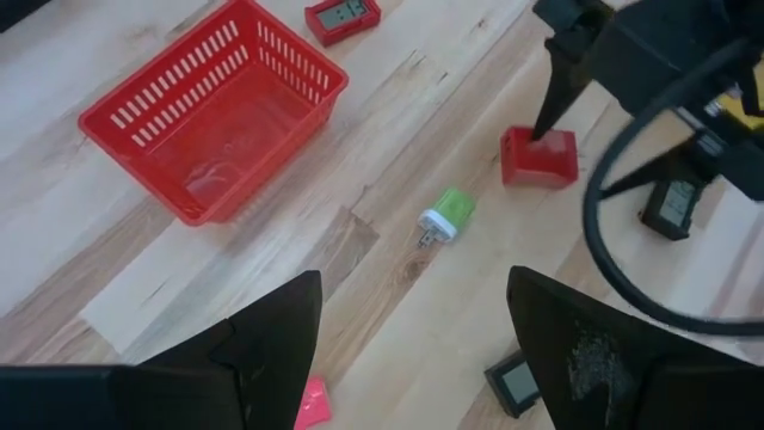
How far left or right should I steer the arm to line up with the red basket at (215, 110)?
=> Left 15.4 centimetres
Compute the distance along the gripper's forward axis from the finger tips to the red basket at (215, 110).
=> 24.0 centimetres
